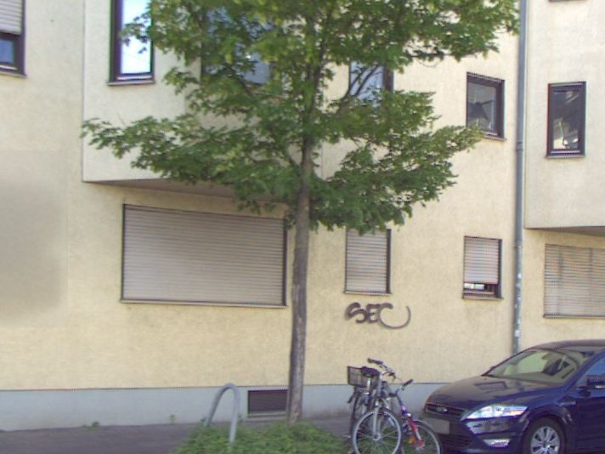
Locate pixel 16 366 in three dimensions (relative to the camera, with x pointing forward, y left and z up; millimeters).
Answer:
(10630, 3658, -1725)

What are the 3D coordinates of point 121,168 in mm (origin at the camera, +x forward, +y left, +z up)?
(11108, 2367, 714)

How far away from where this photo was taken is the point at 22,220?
1085 cm

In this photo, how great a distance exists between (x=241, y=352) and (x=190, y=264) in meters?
1.44

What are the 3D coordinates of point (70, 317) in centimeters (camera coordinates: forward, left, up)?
(1105, 307, -116)

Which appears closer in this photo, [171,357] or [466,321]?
[171,357]

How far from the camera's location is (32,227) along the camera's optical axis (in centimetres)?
1091

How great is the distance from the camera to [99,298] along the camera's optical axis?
36.9 feet

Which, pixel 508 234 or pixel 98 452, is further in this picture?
pixel 508 234

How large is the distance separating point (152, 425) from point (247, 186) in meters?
4.07

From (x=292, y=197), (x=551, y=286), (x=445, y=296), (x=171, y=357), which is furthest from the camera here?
(x=551, y=286)

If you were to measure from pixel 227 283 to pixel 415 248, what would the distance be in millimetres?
3451

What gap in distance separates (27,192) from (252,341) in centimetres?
374

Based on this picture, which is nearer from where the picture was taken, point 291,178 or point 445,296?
point 291,178

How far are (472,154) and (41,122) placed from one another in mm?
7272

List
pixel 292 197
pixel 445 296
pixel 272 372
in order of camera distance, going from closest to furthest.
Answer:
pixel 292 197 < pixel 272 372 < pixel 445 296

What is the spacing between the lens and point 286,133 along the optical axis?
8.71m

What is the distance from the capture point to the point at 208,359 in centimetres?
1195

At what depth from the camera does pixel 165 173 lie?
10.8 m

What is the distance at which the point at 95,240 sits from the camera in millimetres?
11307

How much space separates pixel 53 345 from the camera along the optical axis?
10886mm

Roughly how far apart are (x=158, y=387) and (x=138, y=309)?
1085 mm

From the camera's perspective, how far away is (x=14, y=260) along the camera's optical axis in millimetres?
10779
